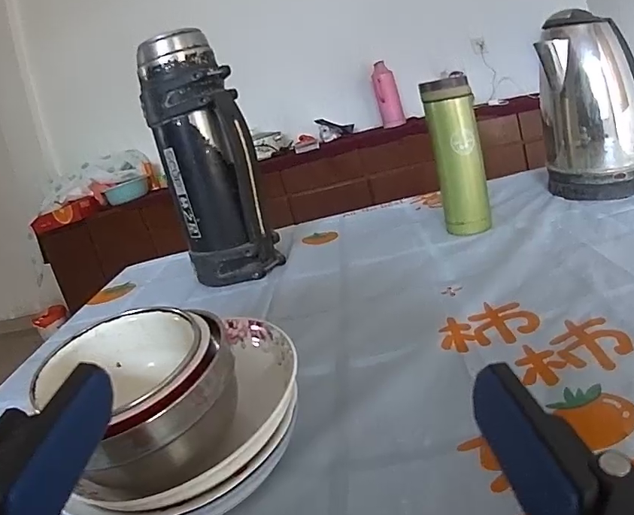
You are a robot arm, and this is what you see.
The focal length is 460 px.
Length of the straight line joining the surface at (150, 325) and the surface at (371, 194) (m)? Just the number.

2.06

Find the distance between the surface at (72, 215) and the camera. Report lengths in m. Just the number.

2.39

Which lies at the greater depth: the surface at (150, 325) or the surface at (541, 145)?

surface at (541, 145)

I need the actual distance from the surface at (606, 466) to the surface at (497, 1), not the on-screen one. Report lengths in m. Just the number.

2.78

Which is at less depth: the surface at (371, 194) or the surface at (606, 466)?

surface at (606, 466)

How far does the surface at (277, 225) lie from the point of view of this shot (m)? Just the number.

2.36

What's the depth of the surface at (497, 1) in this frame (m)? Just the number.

2.20

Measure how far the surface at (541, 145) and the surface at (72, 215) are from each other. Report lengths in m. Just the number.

2.58

